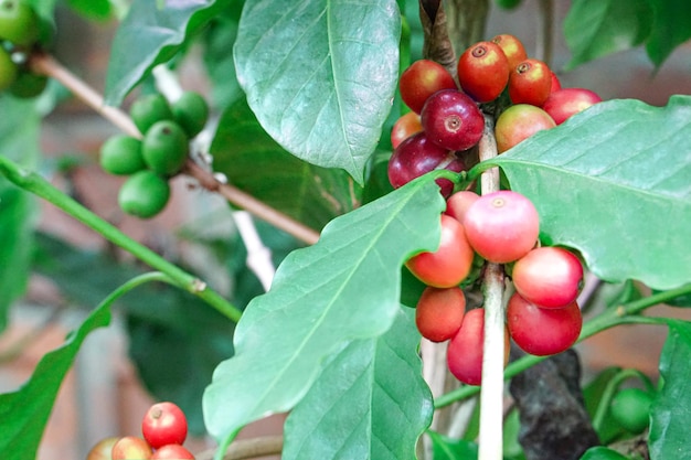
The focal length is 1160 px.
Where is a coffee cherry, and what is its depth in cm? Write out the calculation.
Pixel: (470, 349)
Edges: (463, 382), (480, 308)
Apparent size = sqrt((480 - 463)^2 + (382 - 308)^2) = 76 px
True size ≈ 1.4 cm
Distance = focal length * true size / apparent size = 1160 * 1.4 / 76 = 21.4 cm
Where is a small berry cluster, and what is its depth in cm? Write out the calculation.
Pixel: (464, 105)
Edges: (391, 142), (554, 74)
Apparent size = sqrt((554 - 391)^2 + (142 - 74)^2) = 177 px
True size ≈ 3.6 cm
Distance = focal length * true size / apparent size = 1160 * 3.6 / 177 = 23.6 cm
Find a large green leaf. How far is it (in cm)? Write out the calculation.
Pixel: (321, 307)
Edges: (209, 430), (434, 183)
Apparent size = sqrt((434 - 209)^2 + (430 - 183)^2) = 334 px
True size ≈ 5.7 cm
Distance = focal length * true size / apparent size = 1160 * 5.7 / 334 = 19.8 cm
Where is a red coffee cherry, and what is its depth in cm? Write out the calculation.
Pixel: (542, 327)
Edges: (507, 319), (580, 333)
Apparent size = sqrt((580 - 507)^2 + (333 - 319)^2) = 74 px
True size ≈ 1.3 cm
Distance = focal length * true size / apparent size = 1160 * 1.3 / 74 = 20.4 cm
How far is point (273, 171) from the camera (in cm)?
34.0
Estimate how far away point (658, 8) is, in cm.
33.9
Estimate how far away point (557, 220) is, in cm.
20.9
